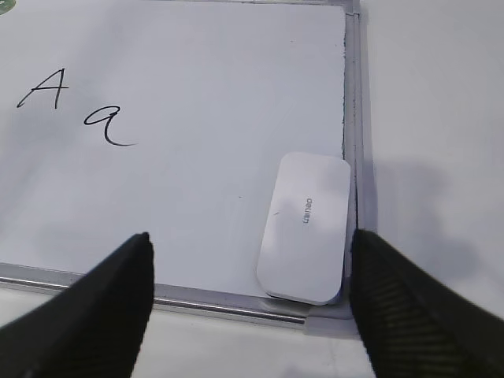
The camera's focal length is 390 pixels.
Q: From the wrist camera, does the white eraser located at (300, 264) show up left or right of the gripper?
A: Right.
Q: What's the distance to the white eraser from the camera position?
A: About 29 centimeters.
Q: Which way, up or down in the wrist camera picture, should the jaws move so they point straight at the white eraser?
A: Down.
